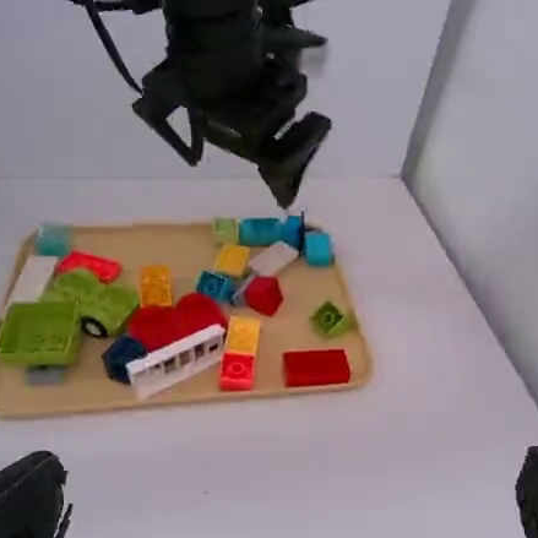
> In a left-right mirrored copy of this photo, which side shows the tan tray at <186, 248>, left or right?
right
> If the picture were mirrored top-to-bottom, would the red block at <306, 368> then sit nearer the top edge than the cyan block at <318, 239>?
yes
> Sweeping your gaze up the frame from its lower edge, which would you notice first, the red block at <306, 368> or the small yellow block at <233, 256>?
the red block
